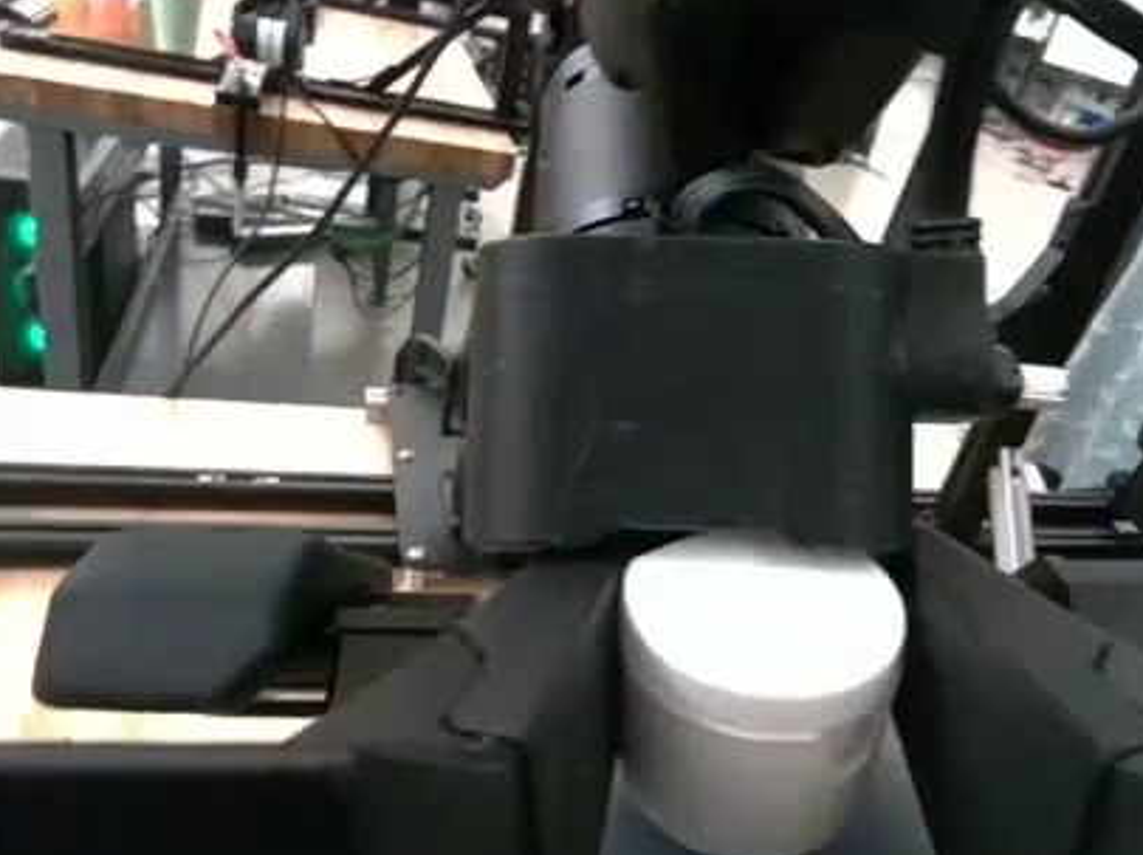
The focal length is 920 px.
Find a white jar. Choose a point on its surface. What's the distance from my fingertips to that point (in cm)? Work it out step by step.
Where the fingertips would meet: pixel (754, 577), depth ≈ 11.0 cm
White jar: pixel (760, 619), depth ≈ 8.4 cm
Forward = object depth − fingertip depth = 8.4 − 11.0 = -2.6 cm
Right of the fingertips ≈ -0.2 cm
Down from the fingertips ≈ 0.0 cm
Total distance = √(forward² + right² + down²) = √((-2.6)² + (-0.2)² + 0.0²) = 2.6 cm
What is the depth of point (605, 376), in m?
0.095
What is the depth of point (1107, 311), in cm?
250.7
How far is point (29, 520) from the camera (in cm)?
50.6
